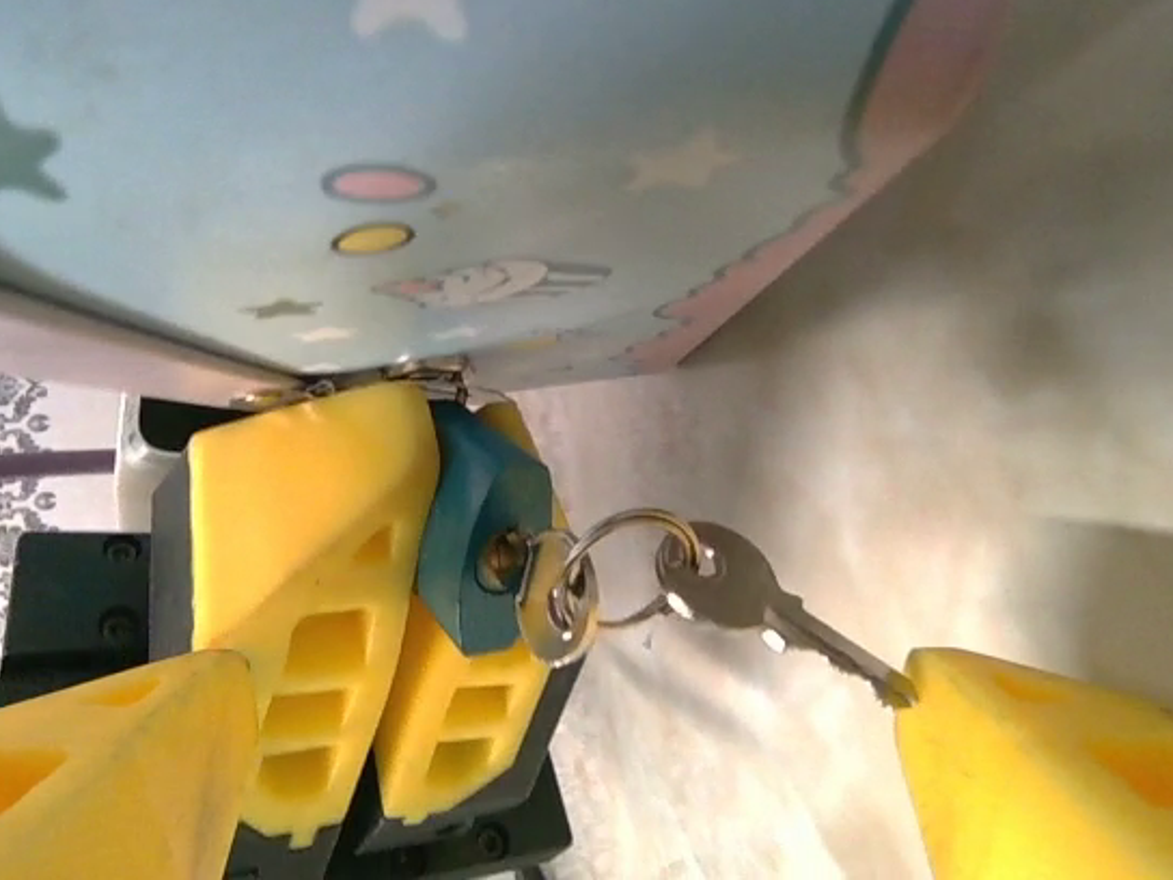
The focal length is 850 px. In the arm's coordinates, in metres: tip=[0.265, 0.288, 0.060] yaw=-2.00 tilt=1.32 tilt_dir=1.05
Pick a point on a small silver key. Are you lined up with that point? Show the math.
Small silver key: pixel (555, 596)
Where the gripper would land, going straight down: (981, 614)
Error right in the picture ≈ -0.011 m
Error up in the picture ≈ 0.005 m
Picture right, in the arm's axes = (cos(yaw), sin(yaw)) = (cos(-2.00), sin(-2.00)) = (-0.416, -0.909)
Picture up, in the arm's axes = (-sin(yaw), cos(yaw)) = (0.909, -0.416)
Move = error right * picture right + error up * picture up = -0.011 * (-0.416, -0.909) + 0.005 * (0.909, -0.416) = (0.009, 0.008) m
Target = tip + move = (0.265, 0.288) + (0.009, 0.008) = (0.274, 0.296) m
Distance to move = sqrt(0.009^2 + 0.008^2) = 0.012 m
Lined up (within 0.02 m)? 0.012 < 0.02, so yes
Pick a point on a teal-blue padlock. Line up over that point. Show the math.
Teal-blue padlock: pixel (475, 518)
Where the gripper would land, going straight down: (981, 614)
Error right in the picture ≈ -0.015 m
Error up in the picture ≈ 0.015 m
Picture right, in the arm's axes = (cos(yaw), sin(yaw)) = (cos(-2.00), sin(-2.00)) = (-0.416, -0.909)
Picture up, in the arm's axes = (-sin(yaw), cos(yaw)) = (0.909, -0.416)
Move = error right * picture right + error up * picture up = -0.015 * (-0.416, -0.909) + 0.015 * (0.909, -0.416) = (0.020, 0.007) m
Target = tip + move = (0.265, 0.288) + (0.020, 0.007) = (0.285, 0.295) m
Distance to move = sqrt(0.020^2 + 0.007^2) = 0.021 m
Lined up before the move (within 0.02 m)? 0.021 >= 0.02, so no
